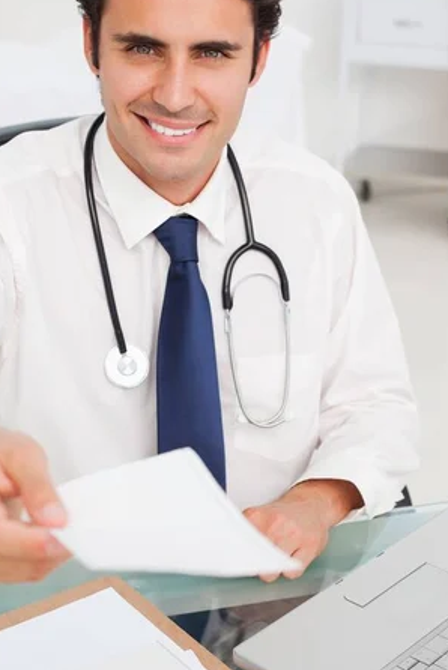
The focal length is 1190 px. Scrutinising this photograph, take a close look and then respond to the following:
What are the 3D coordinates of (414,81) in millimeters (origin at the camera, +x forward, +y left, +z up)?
(4467, -719, 957)

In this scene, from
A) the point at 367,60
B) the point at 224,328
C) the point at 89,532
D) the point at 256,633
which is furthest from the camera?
the point at 367,60

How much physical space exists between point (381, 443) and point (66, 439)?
14.0 inches

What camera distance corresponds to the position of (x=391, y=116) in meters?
4.55

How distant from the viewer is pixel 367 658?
94cm

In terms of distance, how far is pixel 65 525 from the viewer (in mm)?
669

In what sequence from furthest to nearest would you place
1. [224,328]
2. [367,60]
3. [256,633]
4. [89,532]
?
[367,60], [224,328], [256,633], [89,532]

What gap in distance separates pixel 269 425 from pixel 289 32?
129 cm

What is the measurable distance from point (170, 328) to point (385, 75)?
3417mm

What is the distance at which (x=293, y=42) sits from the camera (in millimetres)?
2352

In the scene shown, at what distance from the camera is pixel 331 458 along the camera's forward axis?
4.28ft

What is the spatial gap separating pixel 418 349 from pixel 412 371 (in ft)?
0.49

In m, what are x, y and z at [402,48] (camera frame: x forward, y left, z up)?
(3.92, -0.59, 0.95)

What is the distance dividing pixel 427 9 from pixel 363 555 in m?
3.05

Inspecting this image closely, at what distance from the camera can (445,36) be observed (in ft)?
12.7

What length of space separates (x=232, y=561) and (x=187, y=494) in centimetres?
8

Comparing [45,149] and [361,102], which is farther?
[361,102]

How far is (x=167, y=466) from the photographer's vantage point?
0.71 meters

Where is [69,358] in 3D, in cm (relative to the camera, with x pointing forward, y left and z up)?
(131, 17, -3)

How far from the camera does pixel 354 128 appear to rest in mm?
4580

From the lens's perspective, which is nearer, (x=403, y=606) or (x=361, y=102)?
(x=403, y=606)

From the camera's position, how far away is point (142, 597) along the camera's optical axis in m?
1.02

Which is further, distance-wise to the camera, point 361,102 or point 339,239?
point 361,102
